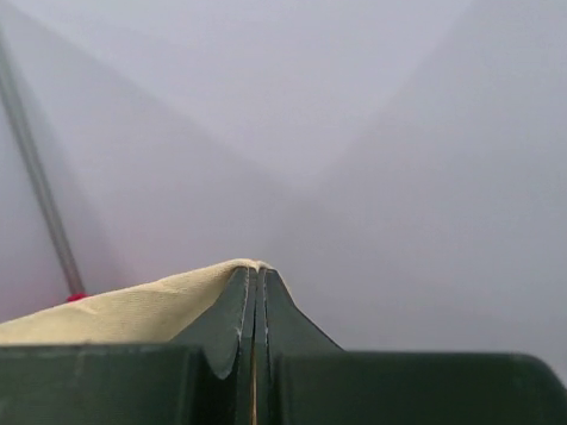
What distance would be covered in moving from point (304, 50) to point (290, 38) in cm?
3.2

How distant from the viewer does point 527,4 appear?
0.678 meters

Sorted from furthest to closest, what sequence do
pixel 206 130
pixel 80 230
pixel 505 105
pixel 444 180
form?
1. pixel 80 230
2. pixel 206 130
3. pixel 444 180
4. pixel 505 105

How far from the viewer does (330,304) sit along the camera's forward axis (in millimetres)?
952

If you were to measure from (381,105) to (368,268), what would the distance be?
0.307m

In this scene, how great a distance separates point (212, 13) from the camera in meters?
0.825

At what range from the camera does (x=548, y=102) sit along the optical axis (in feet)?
2.333

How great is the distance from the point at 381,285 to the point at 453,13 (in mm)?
483

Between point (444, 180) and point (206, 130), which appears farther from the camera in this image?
point (206, 130)

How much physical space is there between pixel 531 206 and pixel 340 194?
0.315 m

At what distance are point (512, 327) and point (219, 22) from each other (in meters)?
0.761

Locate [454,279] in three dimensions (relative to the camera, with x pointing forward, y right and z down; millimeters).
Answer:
(853, 309, 121)

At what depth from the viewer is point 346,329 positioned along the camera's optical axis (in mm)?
961

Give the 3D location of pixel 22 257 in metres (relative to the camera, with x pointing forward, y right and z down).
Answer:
(1.038, -0.599, 0.103)

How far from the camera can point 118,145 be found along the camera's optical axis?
0.982 meters

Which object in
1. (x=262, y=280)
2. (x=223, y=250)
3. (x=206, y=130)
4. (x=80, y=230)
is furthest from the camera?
(x=80, y=230)

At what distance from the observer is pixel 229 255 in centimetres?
98.6

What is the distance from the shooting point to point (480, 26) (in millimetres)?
706

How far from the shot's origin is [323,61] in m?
0.794

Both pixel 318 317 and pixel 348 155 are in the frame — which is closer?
pixel 348 155

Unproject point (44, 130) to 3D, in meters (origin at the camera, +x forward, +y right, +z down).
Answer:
(1.033, -0.541, -0.186)

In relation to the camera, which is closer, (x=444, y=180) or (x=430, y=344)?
(x=444, y=180)

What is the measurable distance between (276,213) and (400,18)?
40.6cm
